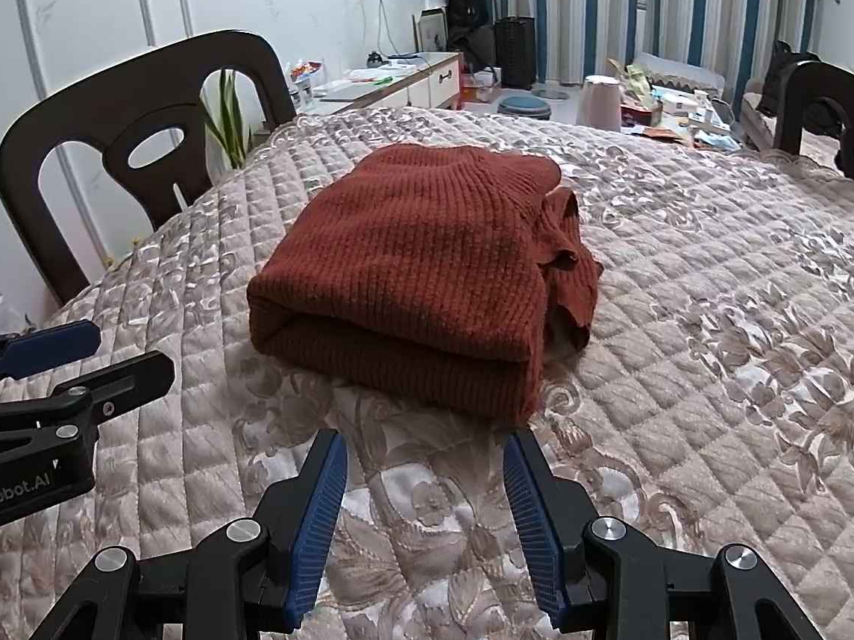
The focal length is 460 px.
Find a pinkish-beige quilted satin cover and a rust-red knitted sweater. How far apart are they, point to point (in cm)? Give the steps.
Pinkish-beige quilted satin cover: at (775, 386), depth ≈ 21.7 cm
Rust-red knitted sweater: at (423, 278), depth ≈ 21.9 cm
Offset across the image ≈ 22.2 cm
Depth offset = 21.9 − 21.7 = 0.2 cm
Distance = √(offset across the image² + depth offset²) = √(22.2² + 0.2²) = 22.2 cm
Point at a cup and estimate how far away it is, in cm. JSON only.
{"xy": [601, 92], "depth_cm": 116.8}
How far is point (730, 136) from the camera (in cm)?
133.9
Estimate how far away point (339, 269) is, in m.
0.228
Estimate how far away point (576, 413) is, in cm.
22.0
